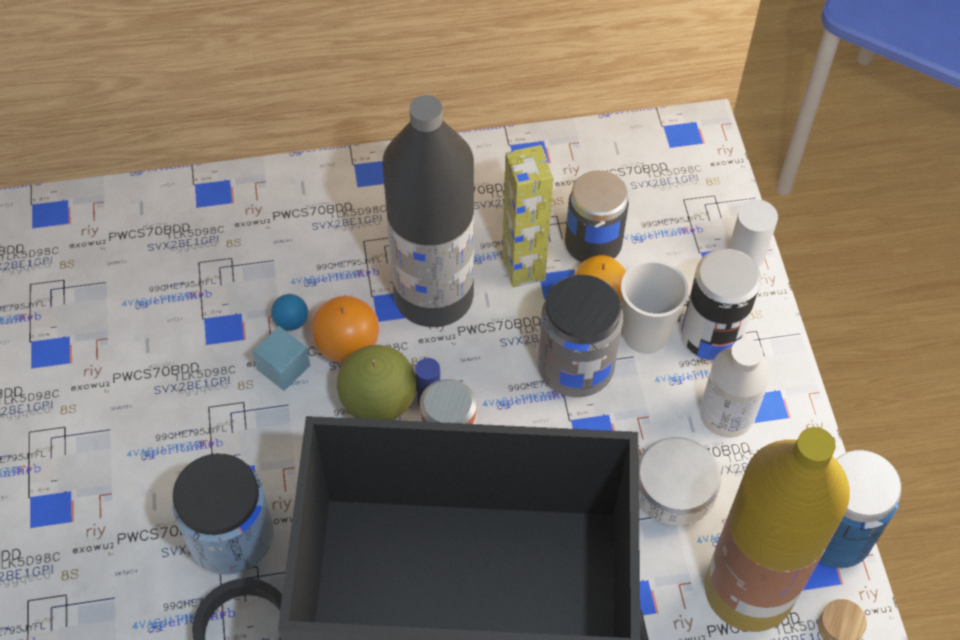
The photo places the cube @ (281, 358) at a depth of 1.45 meters.
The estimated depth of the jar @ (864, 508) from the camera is 1.27 meters.
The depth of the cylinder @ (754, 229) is 1.49 meters.
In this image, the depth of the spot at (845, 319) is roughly 2.48 meters.
